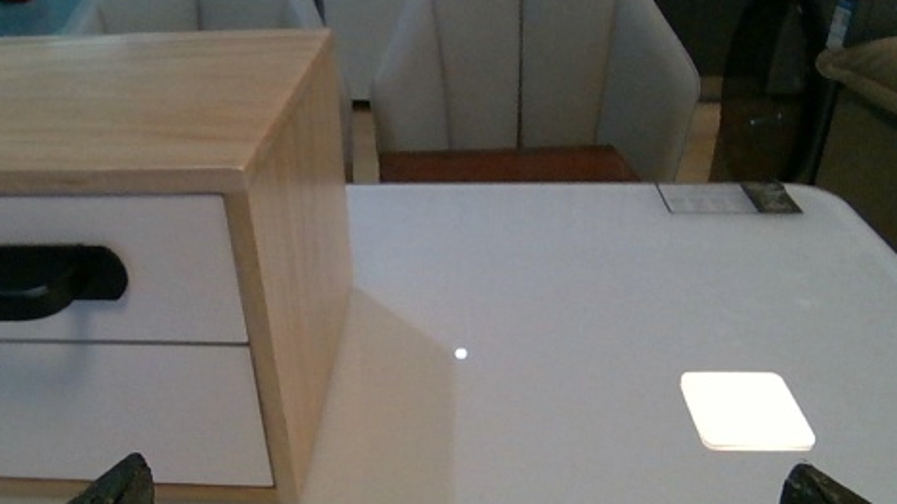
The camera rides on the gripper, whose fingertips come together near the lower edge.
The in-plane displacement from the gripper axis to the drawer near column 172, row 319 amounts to 12.1 cm to the left and 11.7 cm down.
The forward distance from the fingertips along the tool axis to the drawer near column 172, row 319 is 24.3 cm.
